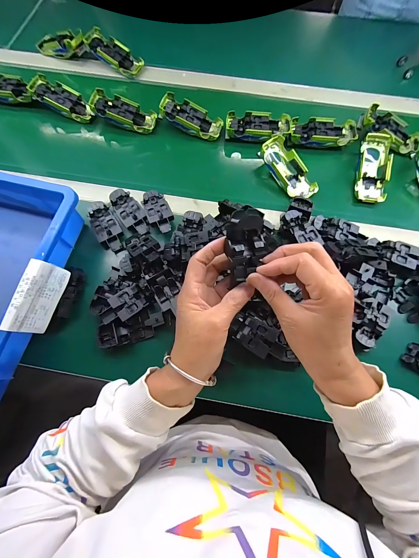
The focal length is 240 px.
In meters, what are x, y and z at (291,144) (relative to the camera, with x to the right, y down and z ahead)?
(0.172, -0.283, 0.508)

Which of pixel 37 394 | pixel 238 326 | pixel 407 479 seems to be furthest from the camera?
pixel 37 394

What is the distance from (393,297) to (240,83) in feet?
1.875

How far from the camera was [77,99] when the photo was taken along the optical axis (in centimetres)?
52.7

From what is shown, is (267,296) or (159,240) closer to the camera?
(267,296)

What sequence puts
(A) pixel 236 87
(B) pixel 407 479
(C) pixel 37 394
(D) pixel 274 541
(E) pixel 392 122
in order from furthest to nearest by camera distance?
(C) pixel 37 394, (A) pixel 236 87, (E) pixel 392 122, (B) pixel 407 479, (D) pixel 274 541

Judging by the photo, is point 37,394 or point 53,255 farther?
point 37,394

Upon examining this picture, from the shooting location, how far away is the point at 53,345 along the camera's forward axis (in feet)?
1.263

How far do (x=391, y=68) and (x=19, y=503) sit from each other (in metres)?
1.029

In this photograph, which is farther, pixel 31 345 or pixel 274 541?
pixel 31 345

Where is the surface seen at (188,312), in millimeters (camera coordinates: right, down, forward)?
(-21, 33, 240)

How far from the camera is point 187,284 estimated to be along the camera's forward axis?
0.252 metres

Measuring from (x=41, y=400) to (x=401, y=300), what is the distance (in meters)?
1.282

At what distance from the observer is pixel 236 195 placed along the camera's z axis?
22.19 inches

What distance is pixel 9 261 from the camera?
1.388 feet

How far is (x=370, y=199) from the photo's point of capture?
18.12 inches

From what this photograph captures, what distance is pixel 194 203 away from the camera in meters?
0.463

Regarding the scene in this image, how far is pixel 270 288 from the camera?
0.238 meters

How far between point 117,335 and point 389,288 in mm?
447

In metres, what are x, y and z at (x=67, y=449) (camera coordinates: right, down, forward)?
(-0.145, 0.173, 0.246)

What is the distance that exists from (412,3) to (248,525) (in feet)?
3.592

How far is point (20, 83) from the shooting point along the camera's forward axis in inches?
21.06

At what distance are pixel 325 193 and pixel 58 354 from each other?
0.576m
